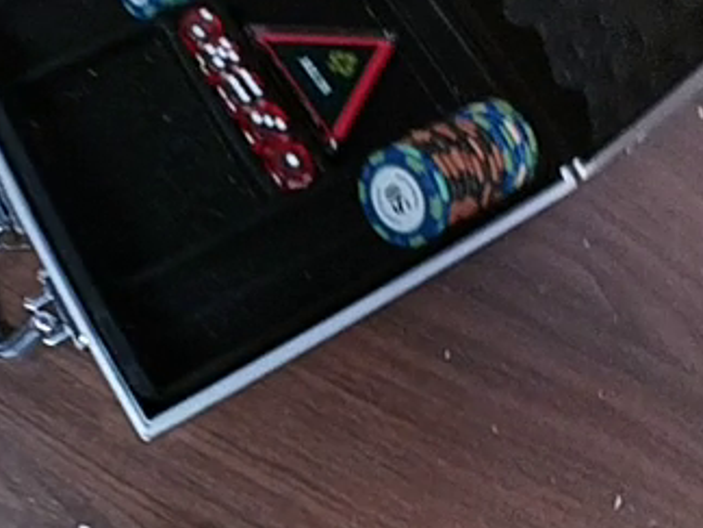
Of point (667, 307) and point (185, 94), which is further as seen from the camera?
point (667, 307)

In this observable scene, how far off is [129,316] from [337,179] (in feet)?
0.323

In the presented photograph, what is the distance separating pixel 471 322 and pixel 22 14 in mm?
230

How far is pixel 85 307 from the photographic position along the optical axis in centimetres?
23.9

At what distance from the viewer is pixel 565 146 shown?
29.7cm

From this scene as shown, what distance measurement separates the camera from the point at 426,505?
284 millimetres

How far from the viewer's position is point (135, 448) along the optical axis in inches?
10.35

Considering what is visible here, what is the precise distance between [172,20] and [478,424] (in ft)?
0.690

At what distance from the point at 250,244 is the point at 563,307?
142 millimetres

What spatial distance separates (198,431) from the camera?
0.887 ft

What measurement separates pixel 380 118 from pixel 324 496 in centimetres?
15.6

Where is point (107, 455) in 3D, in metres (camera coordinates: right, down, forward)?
(-0.091, 0.072, 0.260)

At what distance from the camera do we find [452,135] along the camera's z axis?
0.280m

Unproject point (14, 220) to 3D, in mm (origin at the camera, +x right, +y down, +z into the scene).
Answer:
(-123, -17, 250)

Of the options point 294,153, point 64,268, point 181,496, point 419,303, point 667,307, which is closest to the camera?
point 64,268

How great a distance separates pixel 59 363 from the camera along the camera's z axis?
264 mm

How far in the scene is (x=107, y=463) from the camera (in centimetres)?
25.9

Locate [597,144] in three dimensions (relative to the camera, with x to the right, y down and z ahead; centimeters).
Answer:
(10.2, -4.9, 29.0)

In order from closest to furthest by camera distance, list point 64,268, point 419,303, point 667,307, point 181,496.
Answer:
point 64,268 → point 181,496 → point 419,303 → point 667,307

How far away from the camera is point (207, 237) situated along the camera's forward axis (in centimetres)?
27.1

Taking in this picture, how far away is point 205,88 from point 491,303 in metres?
0.149

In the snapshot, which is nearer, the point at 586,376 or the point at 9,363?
the point at 9,363
